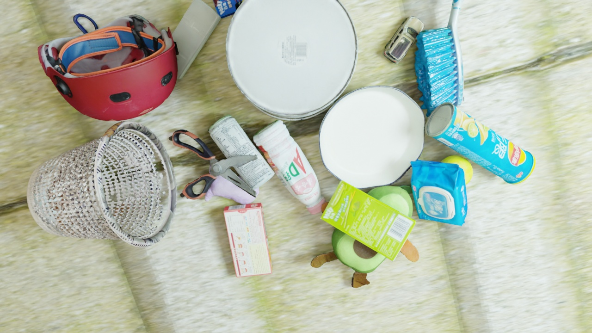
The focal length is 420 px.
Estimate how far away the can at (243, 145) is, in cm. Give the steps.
Opposite edges: (217, 120), (263, 183)
Physical size across the line of sight ≈ 15.1 cm
Apparent size = √((263 - 217)² + (183 - 120)²) = 78 px
Depth = focal length × physical size / apparent size = 420 × 15.1 / 78 = 81.3 cm
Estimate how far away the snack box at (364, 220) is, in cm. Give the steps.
Opposite edges: (324, 205), (418, 258)
Physical size across the line of sight ≈ 20.2 cm
Apparent size = √((418 - 324)² + (258 - 205)²) = 108 px
Depth = focal length × physical size / apparent size = 420 × 20.2 / 108 = 78.6 cm
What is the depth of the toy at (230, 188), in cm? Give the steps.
Opposite edges: (213, 181), (251, 203)
Physical size across the line of sight ≈ 8.7 cm
Apparent size = √((251 - 213)² + (203 - 181)²) = 44 px
Depth = focal length × physical size / apparent size = 420 × 8.7 / 44 = 83.0 cm
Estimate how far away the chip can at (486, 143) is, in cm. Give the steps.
Opposite edges: (430, 113), (530, 173)
Physical size across the line of sight ≈ 21.8 cm
Apparent size = √((530 - 430)² + (173 - 113)²) = 117 px
Depth = focal length × physical size / apparent size = 420 × 21.8 / 117 = 78.3 cm
